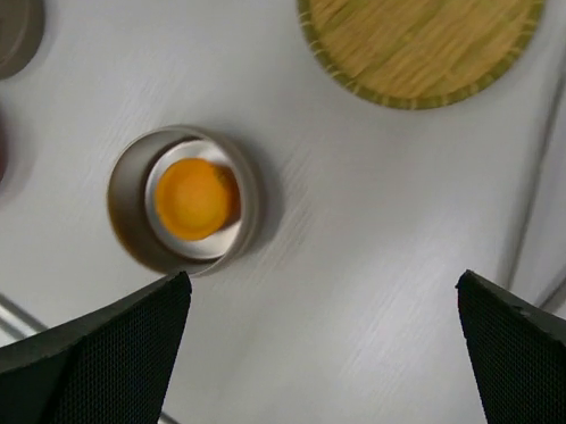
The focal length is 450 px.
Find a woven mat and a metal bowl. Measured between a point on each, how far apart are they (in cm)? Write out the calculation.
Woven mat: pixel (423, 17), depth ≈ 32.9 cm
Metal bowl: pixel (122, 210), depth ≈ 34.2 cm
Gap across the image ≈ 27.1 cm
Depth gap = 34.2 - 32.9 = 1.3 cm
Straight-line distance = √(gap across the image² + depth gap²) = √(27.1² + 1.3²) = 27.1 cm
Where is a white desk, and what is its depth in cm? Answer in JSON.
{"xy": [343, 172], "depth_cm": 35.6}
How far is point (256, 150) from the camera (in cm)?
36.4
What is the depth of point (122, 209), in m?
0.342
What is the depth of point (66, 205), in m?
0.392
